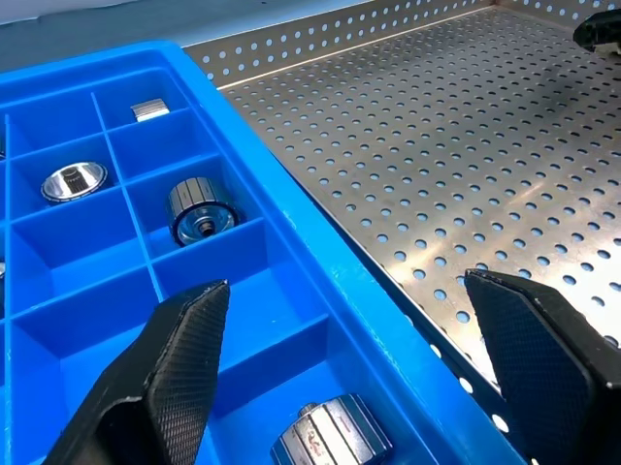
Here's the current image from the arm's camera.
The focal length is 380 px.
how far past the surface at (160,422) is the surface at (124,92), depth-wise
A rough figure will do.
7 inches
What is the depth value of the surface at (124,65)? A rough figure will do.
9 inches
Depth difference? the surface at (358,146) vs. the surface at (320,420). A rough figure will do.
7 inches
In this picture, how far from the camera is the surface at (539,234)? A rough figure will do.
9 inches
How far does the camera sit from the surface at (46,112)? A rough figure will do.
9 inches
